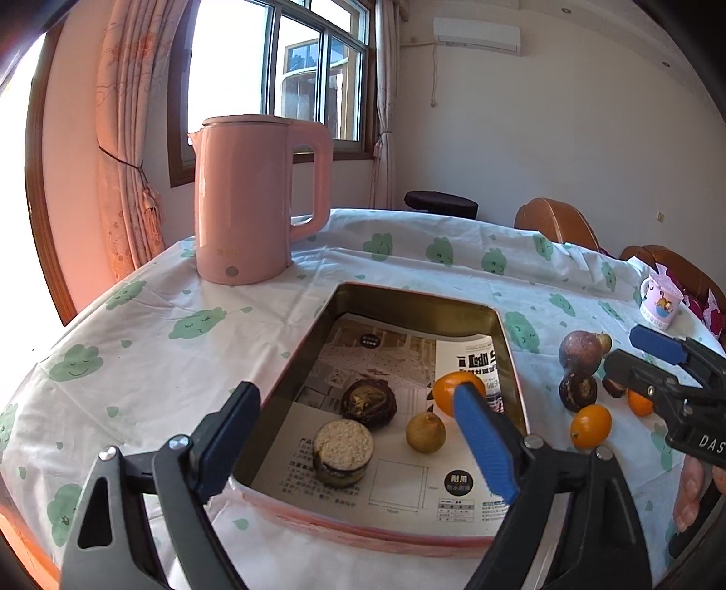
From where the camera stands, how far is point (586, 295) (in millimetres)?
372

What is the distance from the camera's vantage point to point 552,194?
1855mm

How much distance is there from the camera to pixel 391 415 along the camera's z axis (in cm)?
17.2

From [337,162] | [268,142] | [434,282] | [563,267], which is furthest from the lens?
[337,162]

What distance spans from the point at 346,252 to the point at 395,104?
226.7 cm

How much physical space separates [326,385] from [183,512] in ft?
0.551

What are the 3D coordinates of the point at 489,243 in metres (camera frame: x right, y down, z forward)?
(0.224, -0.112, 0.412)

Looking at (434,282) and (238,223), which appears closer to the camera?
(238,223)

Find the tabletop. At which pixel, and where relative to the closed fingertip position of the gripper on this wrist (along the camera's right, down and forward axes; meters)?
[181,344], offset (-0.171, -0.001, 0.103)

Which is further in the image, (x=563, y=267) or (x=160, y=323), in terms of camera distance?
(x=563, y=267)

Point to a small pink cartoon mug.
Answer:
[660, 301]

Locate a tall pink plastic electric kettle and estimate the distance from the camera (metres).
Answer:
[254, 199], 0.301 metres

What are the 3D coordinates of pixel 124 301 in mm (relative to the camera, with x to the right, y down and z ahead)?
(-273, -11, 244)

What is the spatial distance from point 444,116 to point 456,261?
2.354 metres

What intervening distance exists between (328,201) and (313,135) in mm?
97

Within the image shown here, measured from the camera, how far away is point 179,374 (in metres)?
0.202

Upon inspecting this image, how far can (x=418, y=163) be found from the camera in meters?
2.269

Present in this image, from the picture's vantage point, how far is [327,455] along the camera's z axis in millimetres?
130

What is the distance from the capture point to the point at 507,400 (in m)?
0.164

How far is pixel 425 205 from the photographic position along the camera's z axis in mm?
1959

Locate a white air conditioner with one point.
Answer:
(477, 35)
